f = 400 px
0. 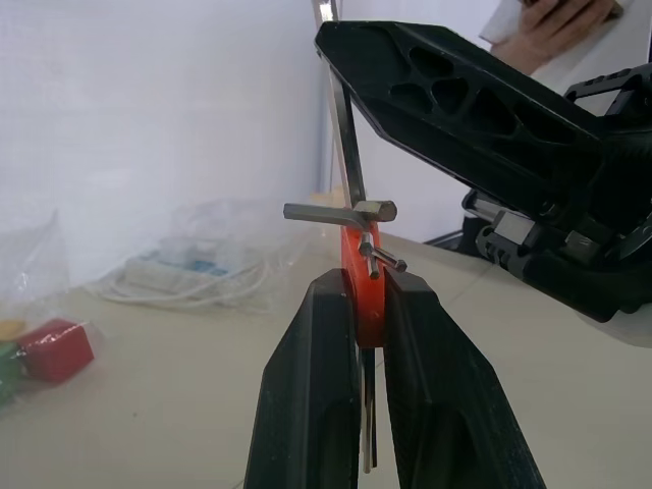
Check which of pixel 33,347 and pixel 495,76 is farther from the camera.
pixel 33,347

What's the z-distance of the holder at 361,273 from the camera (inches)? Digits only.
3.4

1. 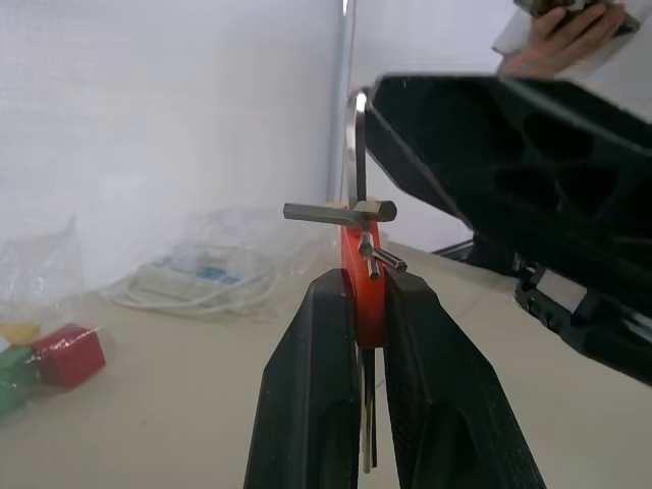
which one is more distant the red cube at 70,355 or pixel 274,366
red cube at 70,355

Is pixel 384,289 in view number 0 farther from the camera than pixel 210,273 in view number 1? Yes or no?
no

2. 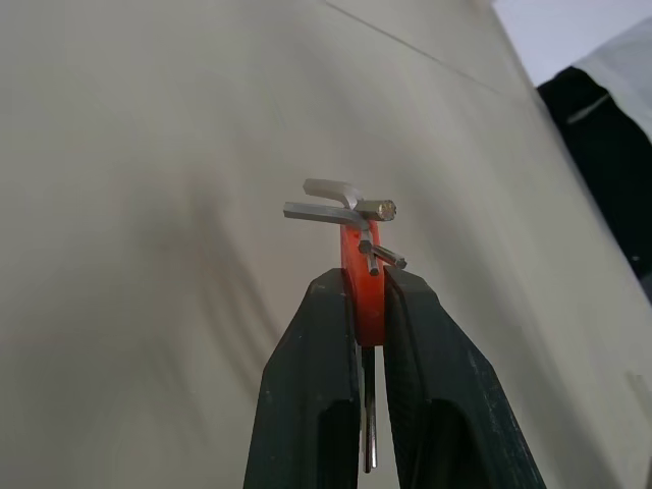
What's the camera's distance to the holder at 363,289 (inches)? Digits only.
3.3

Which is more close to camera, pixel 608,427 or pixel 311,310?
pixel 311,310

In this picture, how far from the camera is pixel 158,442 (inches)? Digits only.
3.8

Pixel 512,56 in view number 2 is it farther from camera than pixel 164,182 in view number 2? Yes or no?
yes

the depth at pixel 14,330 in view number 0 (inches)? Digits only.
14.6

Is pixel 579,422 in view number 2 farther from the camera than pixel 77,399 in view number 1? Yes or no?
no

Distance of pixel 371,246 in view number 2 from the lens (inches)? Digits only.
3.5

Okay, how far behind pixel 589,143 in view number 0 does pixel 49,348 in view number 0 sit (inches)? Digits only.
10.8

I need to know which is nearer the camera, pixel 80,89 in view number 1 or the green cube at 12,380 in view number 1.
green cube at 12,380 in view number 1

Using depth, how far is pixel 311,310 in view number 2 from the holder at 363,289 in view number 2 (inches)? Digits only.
0.5

